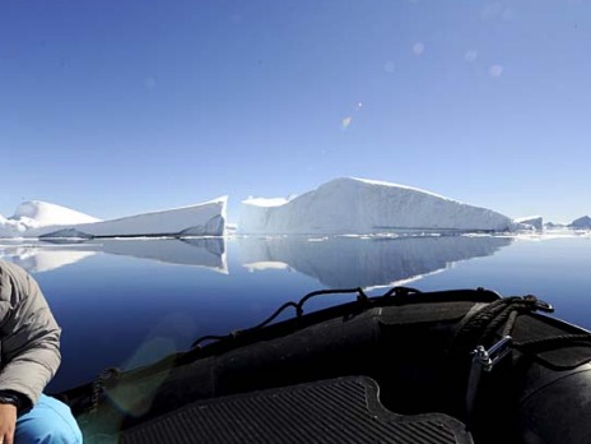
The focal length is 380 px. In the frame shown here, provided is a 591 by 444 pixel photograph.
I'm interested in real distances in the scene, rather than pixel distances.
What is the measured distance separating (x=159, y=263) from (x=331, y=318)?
1666 centimetres

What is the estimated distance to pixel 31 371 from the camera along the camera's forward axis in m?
1.35

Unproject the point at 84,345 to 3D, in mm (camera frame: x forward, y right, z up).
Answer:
(5298, -3021, -1762)

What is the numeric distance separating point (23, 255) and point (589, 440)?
1024 inches

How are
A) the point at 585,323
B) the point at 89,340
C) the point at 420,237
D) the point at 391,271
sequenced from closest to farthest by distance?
the point at 89,340 < the point at 585,323 < the point at 391,271 < the point at 420,237

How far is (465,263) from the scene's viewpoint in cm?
1800

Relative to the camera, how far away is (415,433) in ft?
5.36

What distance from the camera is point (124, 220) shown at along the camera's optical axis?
163 ft

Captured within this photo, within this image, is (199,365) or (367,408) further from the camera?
(199,365)

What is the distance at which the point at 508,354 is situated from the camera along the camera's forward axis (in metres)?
1.85

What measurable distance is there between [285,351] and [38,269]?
15.8m

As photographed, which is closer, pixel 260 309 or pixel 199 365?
pixel 199 365

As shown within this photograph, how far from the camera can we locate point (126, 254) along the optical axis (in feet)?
77.2

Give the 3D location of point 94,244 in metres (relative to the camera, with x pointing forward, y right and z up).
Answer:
(36.95, -20.02, -2.24)

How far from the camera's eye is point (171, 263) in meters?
18.0

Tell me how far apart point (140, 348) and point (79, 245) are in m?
33.9

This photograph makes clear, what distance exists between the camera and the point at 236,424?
1.88 metres

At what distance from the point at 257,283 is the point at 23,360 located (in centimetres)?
1055

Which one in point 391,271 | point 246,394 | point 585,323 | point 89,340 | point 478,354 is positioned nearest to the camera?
point 478,354

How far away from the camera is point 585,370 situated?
1.67 meters

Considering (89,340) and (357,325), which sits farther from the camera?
(89,340)

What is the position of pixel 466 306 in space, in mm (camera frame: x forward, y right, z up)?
(2345, 1021, -509)

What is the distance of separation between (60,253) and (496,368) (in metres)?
27.4
